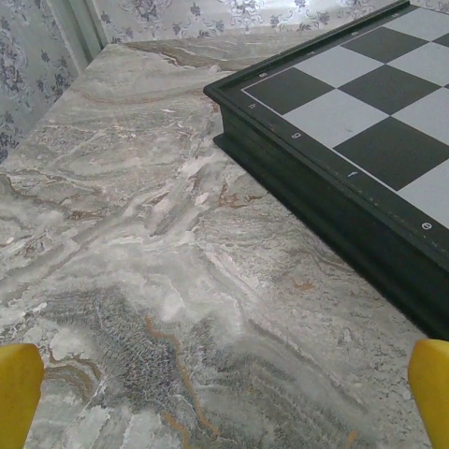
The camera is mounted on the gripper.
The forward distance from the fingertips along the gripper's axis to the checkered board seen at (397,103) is 5.4 in.
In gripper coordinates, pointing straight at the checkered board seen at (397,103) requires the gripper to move up.
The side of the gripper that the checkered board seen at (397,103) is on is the right.
